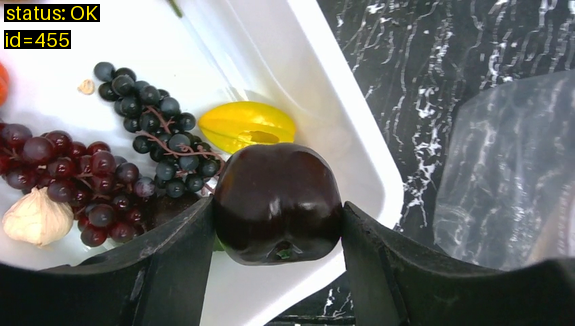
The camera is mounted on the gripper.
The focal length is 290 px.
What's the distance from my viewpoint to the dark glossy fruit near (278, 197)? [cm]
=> 12.5 cm
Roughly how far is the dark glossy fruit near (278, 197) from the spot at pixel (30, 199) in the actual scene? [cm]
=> 24.1 cm
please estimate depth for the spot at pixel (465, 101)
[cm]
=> 41.3 cm
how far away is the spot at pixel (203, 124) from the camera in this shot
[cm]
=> 28.4 cm
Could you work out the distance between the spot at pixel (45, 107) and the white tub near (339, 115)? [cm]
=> 27.0 cm
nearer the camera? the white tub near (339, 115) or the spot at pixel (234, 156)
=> the spot at pixel (234, 156)
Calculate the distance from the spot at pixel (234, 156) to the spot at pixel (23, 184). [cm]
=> 22.5 cm
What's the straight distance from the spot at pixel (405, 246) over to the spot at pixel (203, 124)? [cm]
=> 23.7 cm
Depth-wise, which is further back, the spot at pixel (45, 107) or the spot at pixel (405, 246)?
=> the spot at pixel (45, 107)
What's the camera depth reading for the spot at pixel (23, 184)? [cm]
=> 24.5 cm
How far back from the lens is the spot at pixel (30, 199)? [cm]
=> 24.3 cm
